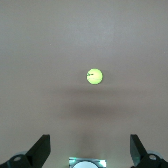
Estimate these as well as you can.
For the fingertips to be even with the ball seen at (94,76), the arm must advance 39.1 cm.
Pointing the TCP at the ball seen at (94,76) means moving it in the image up.
